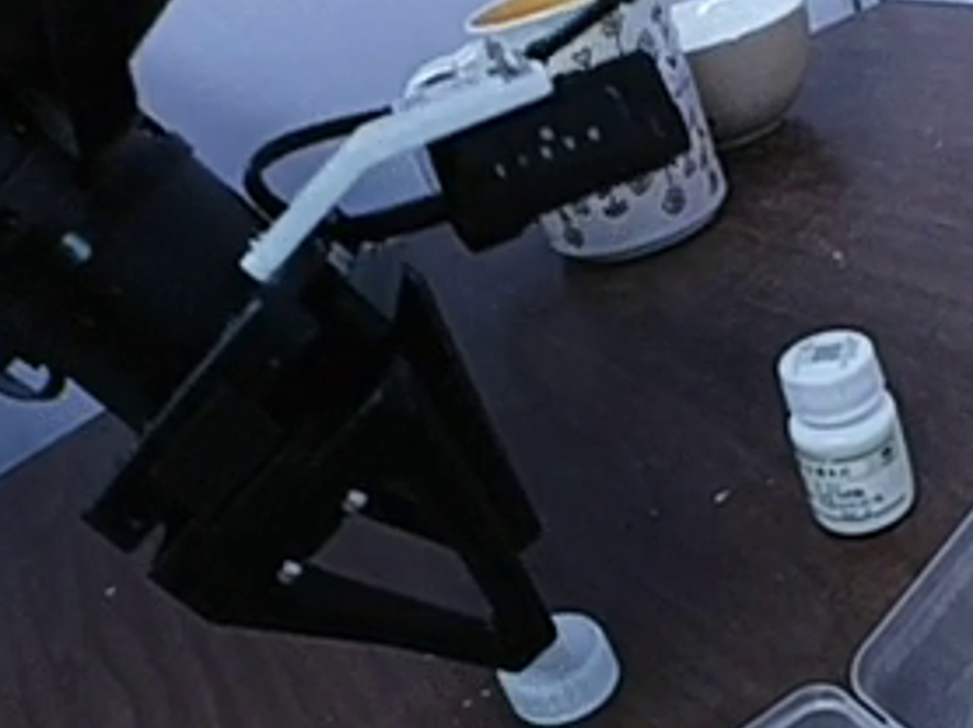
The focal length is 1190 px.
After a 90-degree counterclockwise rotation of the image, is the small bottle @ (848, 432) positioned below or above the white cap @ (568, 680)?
Above.
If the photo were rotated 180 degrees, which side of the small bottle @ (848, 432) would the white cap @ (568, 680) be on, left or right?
Right.
